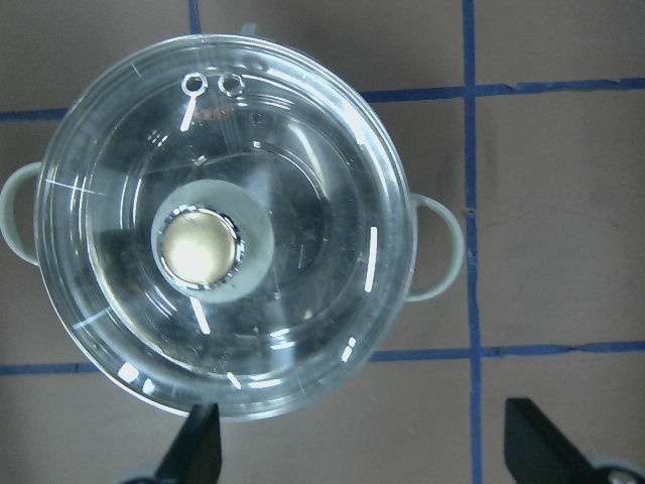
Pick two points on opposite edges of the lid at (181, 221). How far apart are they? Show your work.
Real span: about 24.2 cm
Edges: (36, 207), (413, 244)
Span in pixels = sqrt((413 - 36)^2 + (244 - 207)^2) = 379 px
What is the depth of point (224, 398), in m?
0.309
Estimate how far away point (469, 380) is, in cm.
43.9
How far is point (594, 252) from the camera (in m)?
0.424
